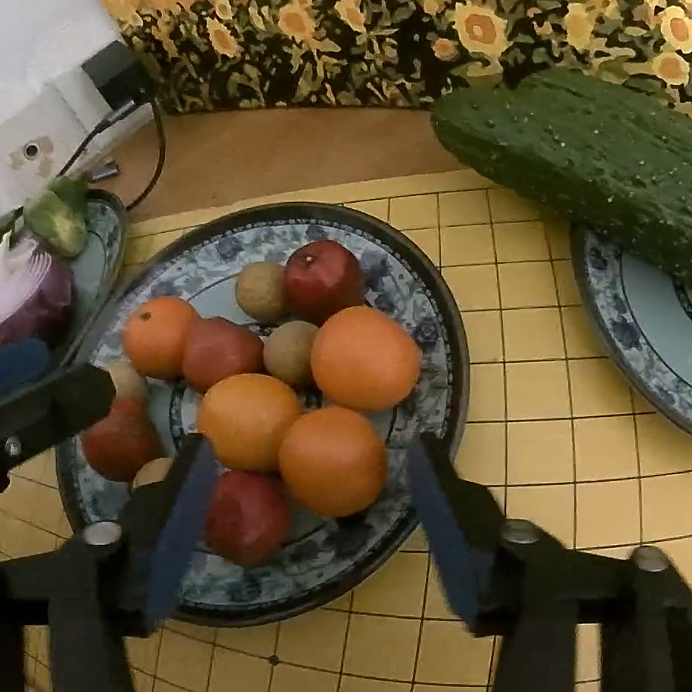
what's the real distance the tan fruit @ 286,350 to the blue-patterned plate @ 323,557
Reply in plain English.
Best guess: 7.1 centimetres.
Camera distance of the blue-patterned plate @ 323,557? Reply in plain English.
Roughly 13.3 centimetres from the viewpoint.
From this vantage point, how far off is the tan fruit @ 286,350? Reply in plain English.
About 16.0 centimetres.
Would the orange @ 332,455 go between two walls 6 centimetres apart? Reply YES or NO.
YES
